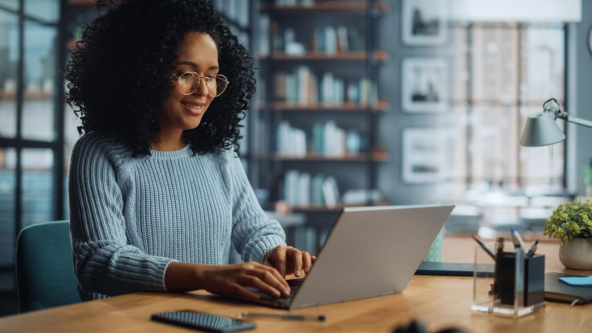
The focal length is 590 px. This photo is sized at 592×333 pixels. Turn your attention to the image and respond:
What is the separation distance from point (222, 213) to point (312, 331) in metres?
0.74

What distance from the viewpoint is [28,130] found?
313 centimetres

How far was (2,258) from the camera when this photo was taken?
2966mm

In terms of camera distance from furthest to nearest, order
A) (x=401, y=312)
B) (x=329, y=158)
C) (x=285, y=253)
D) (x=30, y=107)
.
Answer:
(x=329, y=158), (x=30, y=107), (x=285, y=253), (x=401, y=312)

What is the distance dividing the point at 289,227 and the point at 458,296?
3.98m

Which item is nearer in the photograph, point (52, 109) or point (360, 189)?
point (52, 109)

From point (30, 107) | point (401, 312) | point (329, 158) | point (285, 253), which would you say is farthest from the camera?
point (329, 158)

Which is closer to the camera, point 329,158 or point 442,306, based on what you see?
point 442,306

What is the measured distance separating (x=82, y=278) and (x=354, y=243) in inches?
24.1

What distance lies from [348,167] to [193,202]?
3970mm

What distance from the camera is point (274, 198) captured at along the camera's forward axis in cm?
525

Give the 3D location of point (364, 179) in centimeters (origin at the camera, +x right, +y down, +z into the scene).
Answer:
(64, 12, 542)

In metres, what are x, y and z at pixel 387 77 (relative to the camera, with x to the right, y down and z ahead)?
(0.85, -0.83, 5.47)

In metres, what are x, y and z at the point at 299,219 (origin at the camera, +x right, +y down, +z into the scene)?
(0.03, 0.44, 4.91)

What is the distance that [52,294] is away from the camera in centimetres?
151

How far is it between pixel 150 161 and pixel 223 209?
234mm

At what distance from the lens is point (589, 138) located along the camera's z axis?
536 centimetres

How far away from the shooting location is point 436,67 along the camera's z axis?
5461 mm

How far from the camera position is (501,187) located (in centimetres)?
553

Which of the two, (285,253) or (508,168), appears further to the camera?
(508,168)

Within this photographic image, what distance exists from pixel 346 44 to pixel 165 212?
3.92 meters

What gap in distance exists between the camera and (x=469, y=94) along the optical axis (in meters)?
5.70

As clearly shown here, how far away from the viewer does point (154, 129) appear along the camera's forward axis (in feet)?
4.98
